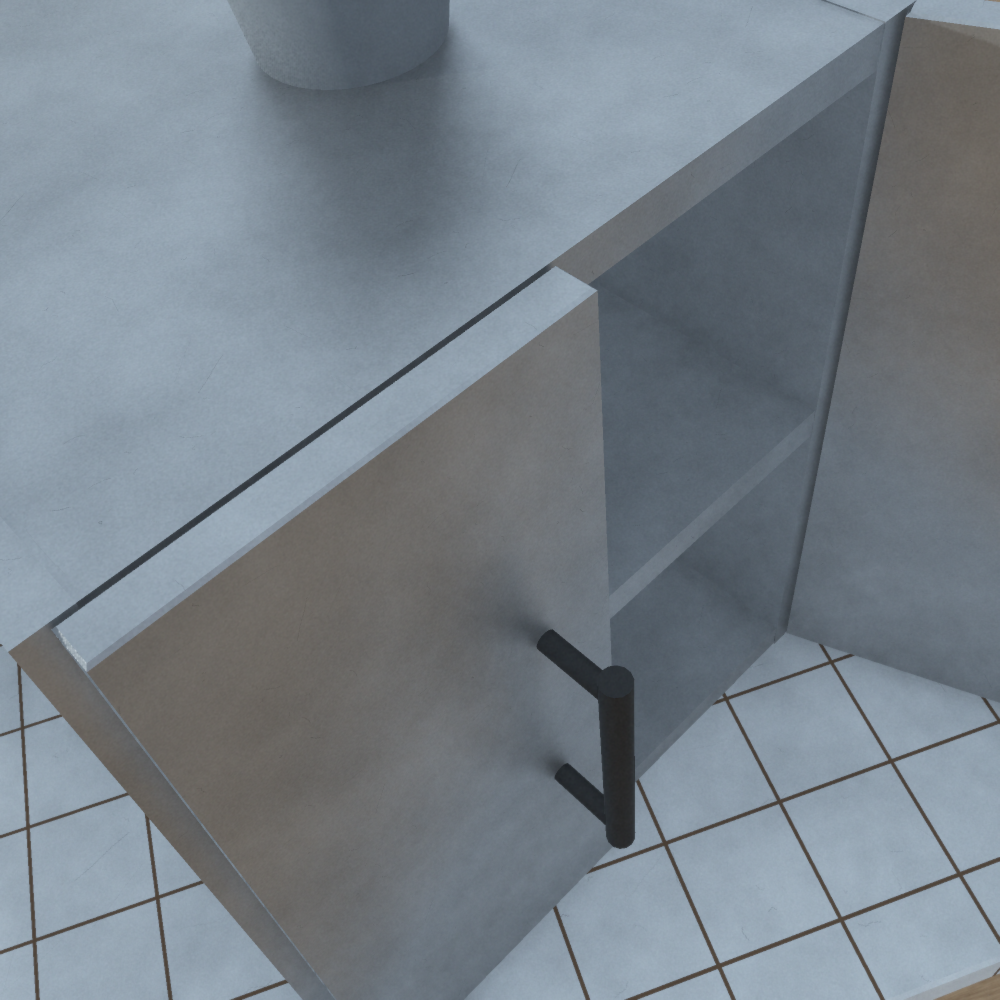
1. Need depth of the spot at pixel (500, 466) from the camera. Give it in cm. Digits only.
27.9
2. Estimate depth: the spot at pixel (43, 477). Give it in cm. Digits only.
24.5
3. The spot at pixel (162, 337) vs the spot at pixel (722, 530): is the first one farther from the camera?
no
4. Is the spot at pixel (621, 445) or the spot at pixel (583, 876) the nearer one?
spot at pixel (621, 445)
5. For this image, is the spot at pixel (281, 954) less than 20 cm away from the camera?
no
